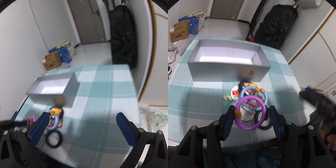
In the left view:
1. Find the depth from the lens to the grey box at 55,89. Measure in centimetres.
30.9 cm or so.
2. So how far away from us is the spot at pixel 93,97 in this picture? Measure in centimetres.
Depth: 23.3 cm.
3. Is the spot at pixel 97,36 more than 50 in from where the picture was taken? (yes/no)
Yes.
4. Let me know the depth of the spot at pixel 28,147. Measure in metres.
0.035 m from the camera.
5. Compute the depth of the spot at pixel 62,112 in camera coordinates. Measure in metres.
About 0.211 m.
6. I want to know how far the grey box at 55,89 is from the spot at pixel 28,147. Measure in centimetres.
28.5 cm or so.
